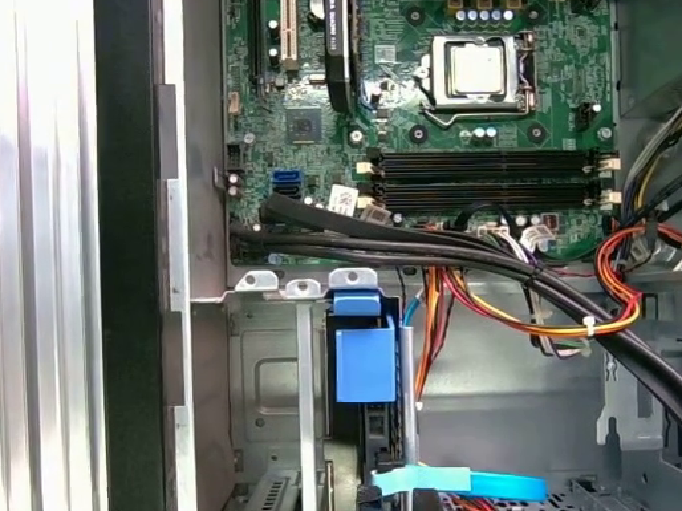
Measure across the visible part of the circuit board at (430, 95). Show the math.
Real size: about 24.4 cm
Edges: (224, 101), (610, 91)
Size in pixels = sqrt((610 - 224)^2 + (101 - 91)^2) = 386 px
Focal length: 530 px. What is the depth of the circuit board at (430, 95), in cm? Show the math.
Depth = focal length * real size / size in pixels = 530 * 24.4 / 386 = 33.5 cm
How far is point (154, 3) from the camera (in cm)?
17.1
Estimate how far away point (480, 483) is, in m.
0.181
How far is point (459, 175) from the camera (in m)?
0.322
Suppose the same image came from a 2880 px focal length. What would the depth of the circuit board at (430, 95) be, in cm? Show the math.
Depth = focal length * real size / size in pixels = 2880 * 24.4 / 386 = 182.1 cm
